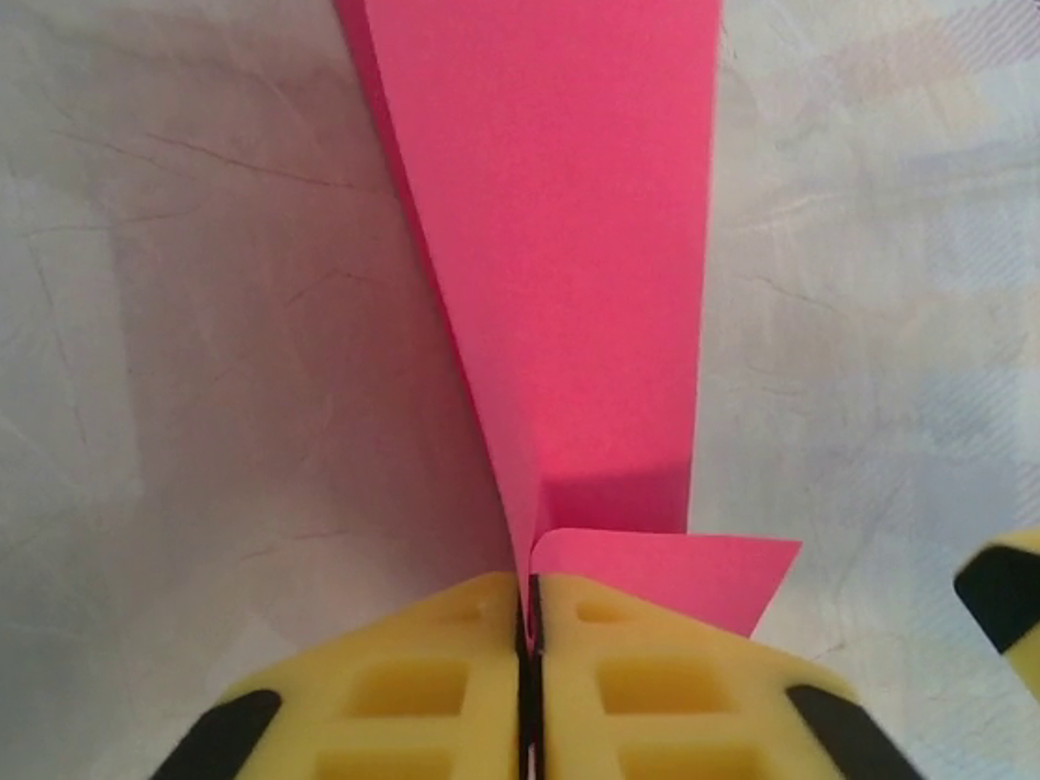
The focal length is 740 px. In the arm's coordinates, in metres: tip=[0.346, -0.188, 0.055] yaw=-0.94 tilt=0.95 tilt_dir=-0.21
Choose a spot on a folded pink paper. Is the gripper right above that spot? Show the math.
Folded pink paper: pixel (553, 258)
Going straight down, the gripper lands at: (361, 571)
Gap right in the image: about 0.038 m
Gap up in the image: about 0.056 m
Image right, in the arm's axes = (cos(yaw), sin(yaw)) = (cos(-0.94), sin(-0.94)) = (0.590, -0.808)
Image up, in the arm's axes = (-sin(yaw), cos(yaw)) = (0.808, 0.590)
Move = gap right * image right + gap up * image up = 0.038 * (0.590, -0.808) + 0.056 * (0.808, 0.590) = (0.068, 0.002) m
New position = tip + move = (0.346, -0.188) + (0.068, 0.002) = (0.414, -0.186) m
Distance to move = sqrt(0.068^2 + 0.002^2) = 0.068 m
Lined up (within 0.02 m)? 0.068 >= 0.02, so no
